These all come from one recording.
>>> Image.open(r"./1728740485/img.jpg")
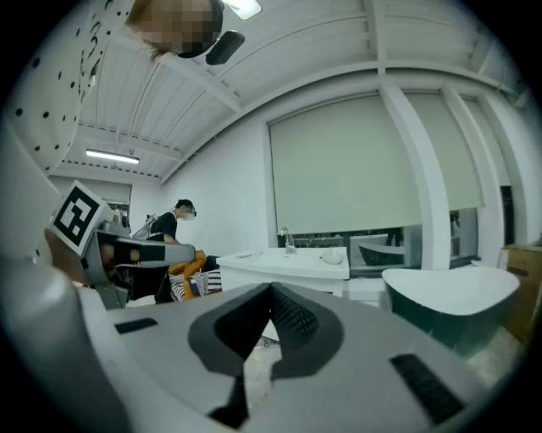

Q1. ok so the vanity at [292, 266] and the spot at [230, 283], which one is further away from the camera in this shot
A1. The spot at [230, 283].

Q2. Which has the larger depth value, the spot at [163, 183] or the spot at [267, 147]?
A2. The spot at [163, 183].

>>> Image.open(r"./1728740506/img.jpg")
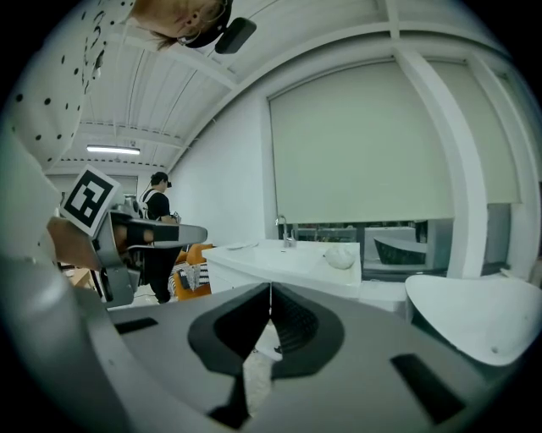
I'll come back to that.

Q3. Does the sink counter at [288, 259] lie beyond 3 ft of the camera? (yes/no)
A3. No.

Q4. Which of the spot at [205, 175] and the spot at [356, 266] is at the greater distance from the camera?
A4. The spot at [205, 175].

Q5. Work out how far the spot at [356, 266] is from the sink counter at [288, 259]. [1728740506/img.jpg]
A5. About 1.3 ft.

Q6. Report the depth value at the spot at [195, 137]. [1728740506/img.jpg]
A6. About 7.0 ft.

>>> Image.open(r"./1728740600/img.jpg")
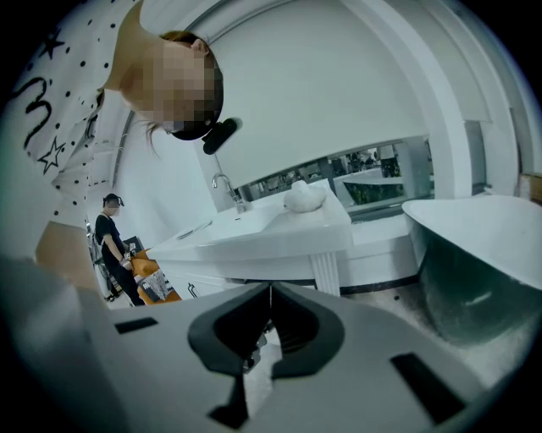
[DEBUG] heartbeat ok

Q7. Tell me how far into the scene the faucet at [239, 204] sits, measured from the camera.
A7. About 2.4 ft.

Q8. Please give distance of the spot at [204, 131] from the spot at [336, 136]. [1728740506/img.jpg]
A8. About 7.3 ft.

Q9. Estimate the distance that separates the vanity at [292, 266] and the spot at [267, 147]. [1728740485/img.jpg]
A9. About 4.9 ft.

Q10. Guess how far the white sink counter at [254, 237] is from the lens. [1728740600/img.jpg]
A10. About 0.8 ft.

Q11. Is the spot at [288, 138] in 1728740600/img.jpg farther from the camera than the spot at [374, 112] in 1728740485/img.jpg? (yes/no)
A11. No.

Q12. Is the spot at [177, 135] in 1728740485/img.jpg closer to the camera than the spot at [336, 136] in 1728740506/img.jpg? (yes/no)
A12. No.

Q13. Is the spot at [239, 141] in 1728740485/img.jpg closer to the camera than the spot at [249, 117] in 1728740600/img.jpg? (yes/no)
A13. No.

